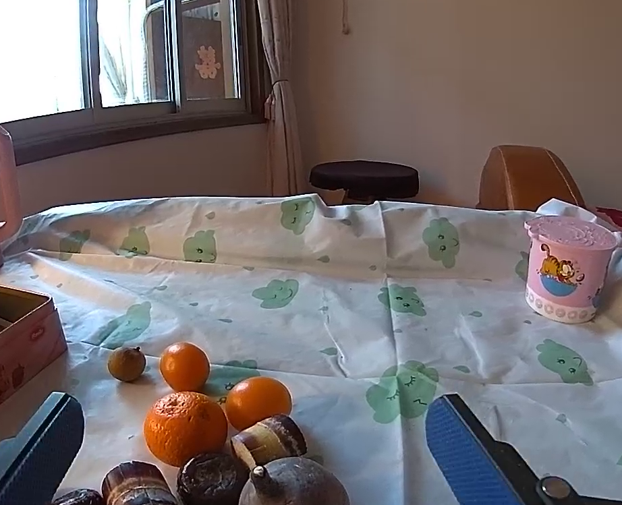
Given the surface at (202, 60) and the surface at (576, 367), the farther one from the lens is the surface at (202, 60).
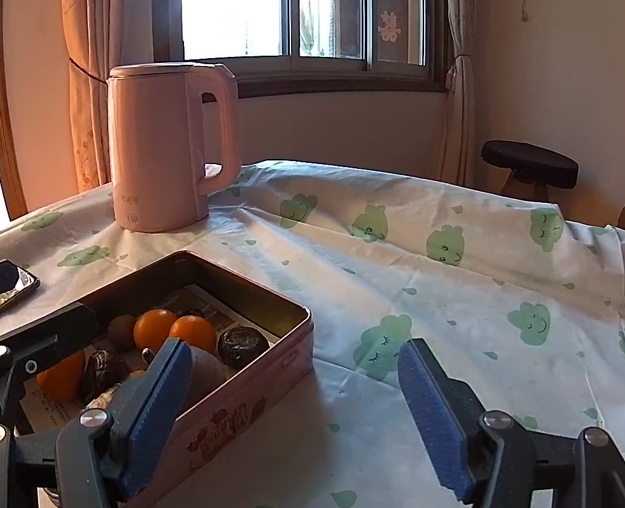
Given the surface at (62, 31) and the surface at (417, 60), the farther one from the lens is the surface at (417, 60).
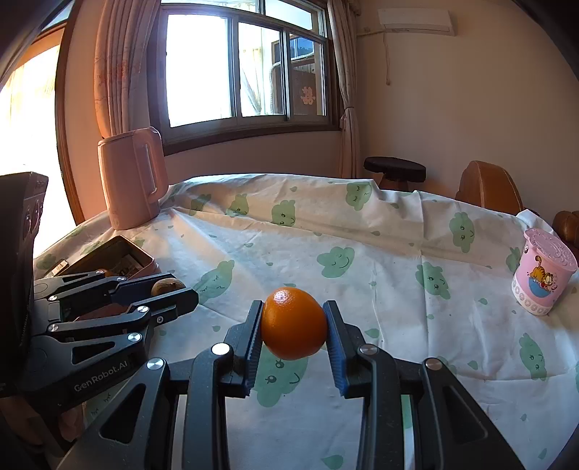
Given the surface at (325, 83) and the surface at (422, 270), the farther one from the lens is the surface at (325, 83).
